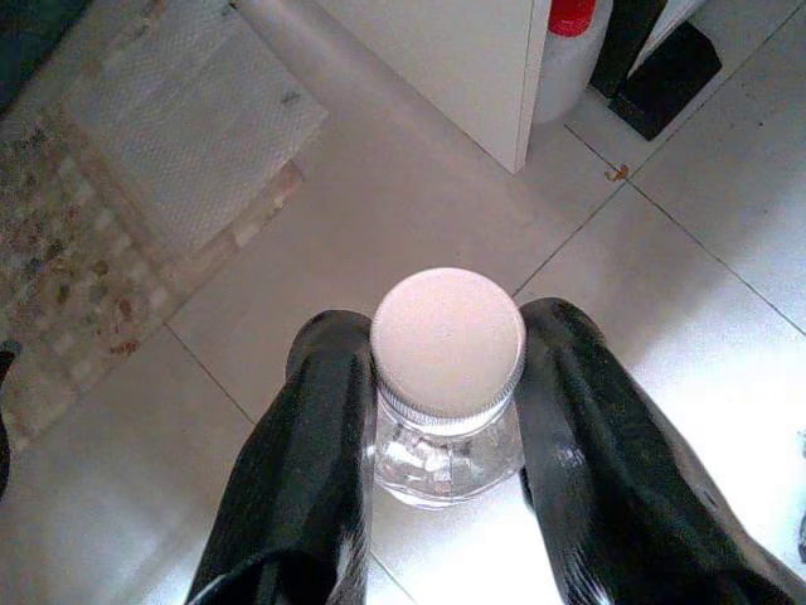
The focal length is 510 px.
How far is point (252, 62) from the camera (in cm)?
74.8
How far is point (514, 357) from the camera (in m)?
0.084
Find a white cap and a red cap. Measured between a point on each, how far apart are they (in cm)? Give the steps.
White cap: pixel (448, 330), depth ~ 8.8 cm
Red cap: pixel (569, 19), depth ~ 42.2 cm
Difference across the image ~ 27.1 cm
Depth difference = 42.2 - 8.8 = 33.4 cm
Distance = sqrt(difference across the image**2 + depth difference**2) = sqrt(27.1**2 + 33.4**2) = 43.0 cm
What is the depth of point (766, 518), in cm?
60.6
